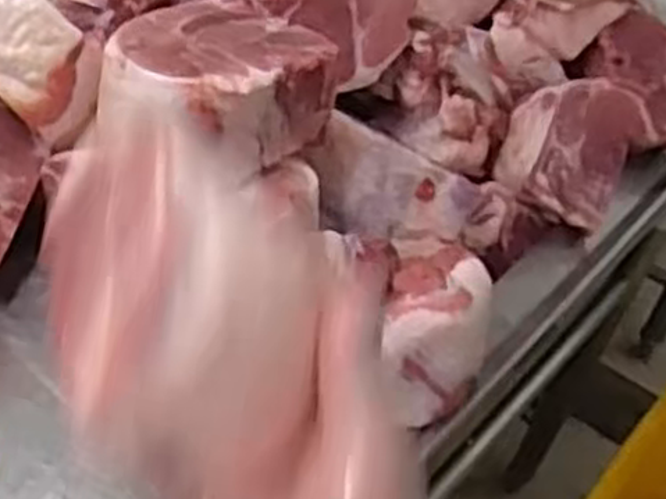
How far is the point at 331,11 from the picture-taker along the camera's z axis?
2.468 feet

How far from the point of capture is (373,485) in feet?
1.181

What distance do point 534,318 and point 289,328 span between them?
1.496 ft

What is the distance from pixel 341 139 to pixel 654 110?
0.322 m

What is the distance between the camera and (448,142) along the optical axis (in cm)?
82.0

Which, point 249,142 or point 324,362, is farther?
point 249,142

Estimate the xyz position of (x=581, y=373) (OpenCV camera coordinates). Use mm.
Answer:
(373, 187, 1661)

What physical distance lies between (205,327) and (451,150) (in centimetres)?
50.3

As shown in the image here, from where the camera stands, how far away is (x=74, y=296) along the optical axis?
0.384 metres

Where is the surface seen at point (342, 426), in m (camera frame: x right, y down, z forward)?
(0.002, 0.062, 0.368)

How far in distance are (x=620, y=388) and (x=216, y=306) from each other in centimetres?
150.6

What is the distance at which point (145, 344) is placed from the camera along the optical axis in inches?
13.71

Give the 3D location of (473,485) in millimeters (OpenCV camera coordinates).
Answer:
(219, 380, 1729)

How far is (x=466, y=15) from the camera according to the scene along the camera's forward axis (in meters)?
0.929

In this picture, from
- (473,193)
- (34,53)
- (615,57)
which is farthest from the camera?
(615,57)

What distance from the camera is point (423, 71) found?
80.0 cm

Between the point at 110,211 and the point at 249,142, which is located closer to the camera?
the point at 110,211

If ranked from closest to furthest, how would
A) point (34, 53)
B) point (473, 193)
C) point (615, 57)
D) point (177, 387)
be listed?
1. point (177, 387)
2. point (34, 53)
3. point (473, 193)
4. point (615, 57)

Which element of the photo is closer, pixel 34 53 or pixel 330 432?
pixel 330 432

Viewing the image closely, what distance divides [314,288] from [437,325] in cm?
30.8

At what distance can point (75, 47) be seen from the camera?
2.189 feet

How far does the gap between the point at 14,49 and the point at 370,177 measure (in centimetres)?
27.8

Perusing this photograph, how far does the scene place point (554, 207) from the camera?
840 millimetres
